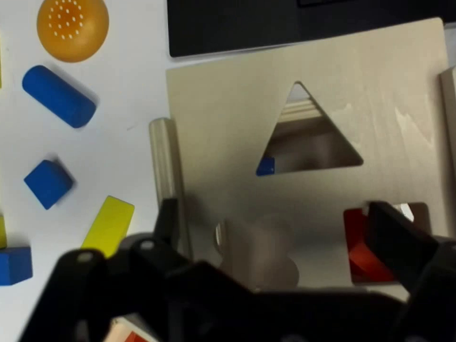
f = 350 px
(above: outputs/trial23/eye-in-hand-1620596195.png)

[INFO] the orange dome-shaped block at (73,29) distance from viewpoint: 31.3 cm
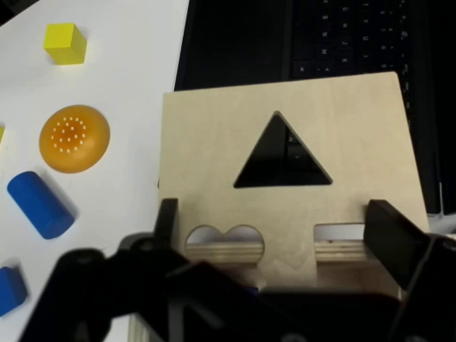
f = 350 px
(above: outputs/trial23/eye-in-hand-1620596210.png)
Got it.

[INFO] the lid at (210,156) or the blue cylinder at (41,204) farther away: the blue cylinder
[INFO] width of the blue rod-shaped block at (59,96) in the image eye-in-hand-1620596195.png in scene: 2.9 cm
